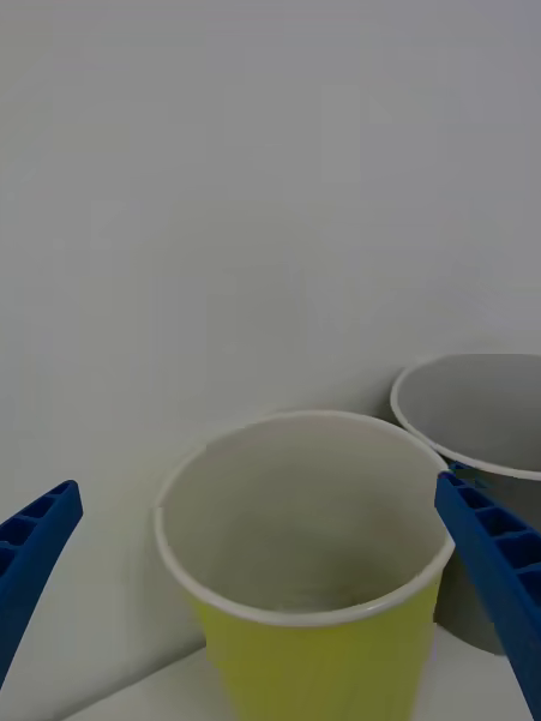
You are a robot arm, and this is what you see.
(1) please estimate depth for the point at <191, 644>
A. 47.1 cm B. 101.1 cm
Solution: A.
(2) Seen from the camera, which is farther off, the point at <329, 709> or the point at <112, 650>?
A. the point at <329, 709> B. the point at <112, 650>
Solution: B.
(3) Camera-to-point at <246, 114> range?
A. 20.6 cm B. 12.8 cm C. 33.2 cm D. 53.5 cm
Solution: C.
